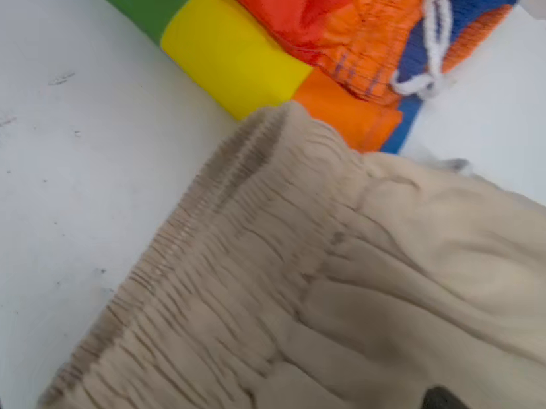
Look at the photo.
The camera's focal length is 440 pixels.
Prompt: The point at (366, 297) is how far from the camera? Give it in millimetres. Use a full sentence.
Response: In camera coordinates, the point at (366, 297) has a depth of 146 millimetres.

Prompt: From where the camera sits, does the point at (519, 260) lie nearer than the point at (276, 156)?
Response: nope

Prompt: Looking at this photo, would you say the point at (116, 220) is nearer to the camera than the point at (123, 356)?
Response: nope

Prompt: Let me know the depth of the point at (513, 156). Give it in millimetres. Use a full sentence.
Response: The estimated depth of the point at (513, 156) from the camera is 302 millimetres.

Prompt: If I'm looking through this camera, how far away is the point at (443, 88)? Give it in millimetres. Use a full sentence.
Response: As far as I can tell, the point at (443, 88) is 307 millimetres from the camera.

